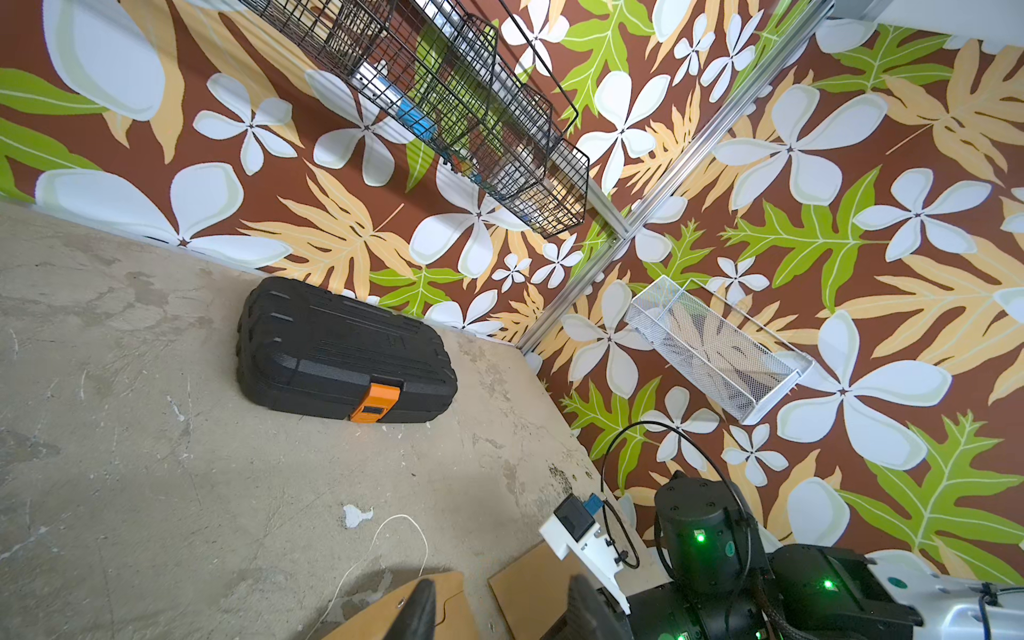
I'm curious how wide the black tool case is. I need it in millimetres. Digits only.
138

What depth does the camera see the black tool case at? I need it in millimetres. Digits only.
358

